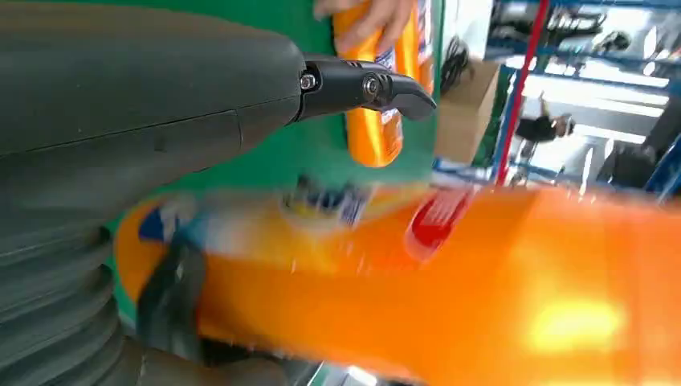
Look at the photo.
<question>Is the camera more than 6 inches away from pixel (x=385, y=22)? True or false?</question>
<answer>true</answer>
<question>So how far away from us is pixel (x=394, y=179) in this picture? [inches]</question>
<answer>29.7 inches</answer>
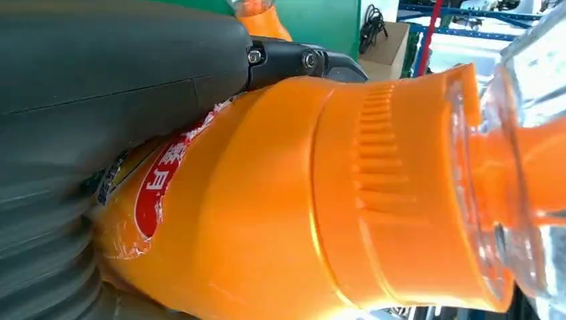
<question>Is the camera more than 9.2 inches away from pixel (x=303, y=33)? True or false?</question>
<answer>true</answer>
